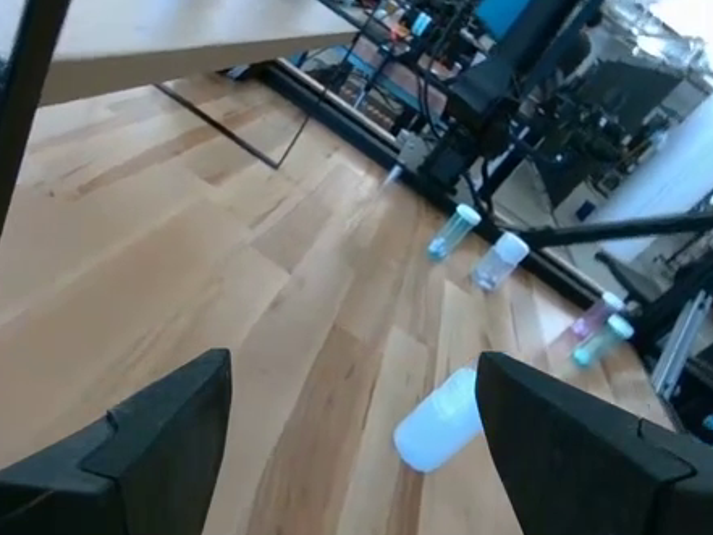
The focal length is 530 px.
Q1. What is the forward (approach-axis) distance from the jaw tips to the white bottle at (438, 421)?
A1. That'd be 15.3 centimetres.

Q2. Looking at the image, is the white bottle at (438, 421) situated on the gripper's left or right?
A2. It's right for the white bottle at (438, 421).

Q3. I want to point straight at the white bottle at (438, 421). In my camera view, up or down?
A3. Go down to aim at the white bottle at (438, 421).

